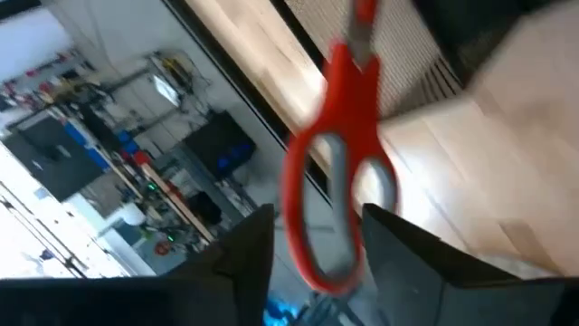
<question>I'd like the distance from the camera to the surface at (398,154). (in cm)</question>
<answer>Roughly 28.5 centimetres.</answer>
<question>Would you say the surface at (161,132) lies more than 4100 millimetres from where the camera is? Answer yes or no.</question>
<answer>No.</answer>
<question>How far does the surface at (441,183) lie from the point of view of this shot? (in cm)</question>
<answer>Roughly 26.8 centimetres.</answer>
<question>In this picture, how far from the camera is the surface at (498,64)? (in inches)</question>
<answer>Roughly 6.9 inches.</answer>
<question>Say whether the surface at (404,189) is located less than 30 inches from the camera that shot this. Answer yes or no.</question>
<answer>Yes.</answer>
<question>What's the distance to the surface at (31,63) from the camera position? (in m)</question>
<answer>Roughly 2.799 metres.</answer>
